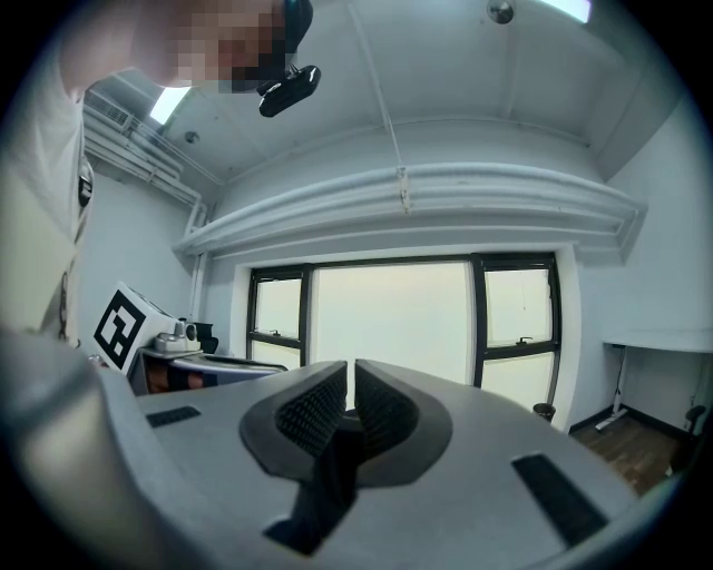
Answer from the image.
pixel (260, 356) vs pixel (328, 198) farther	pixel (260, 356)
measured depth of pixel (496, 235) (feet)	3.6
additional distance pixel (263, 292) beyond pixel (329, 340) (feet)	1.2
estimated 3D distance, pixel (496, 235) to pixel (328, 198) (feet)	4.3
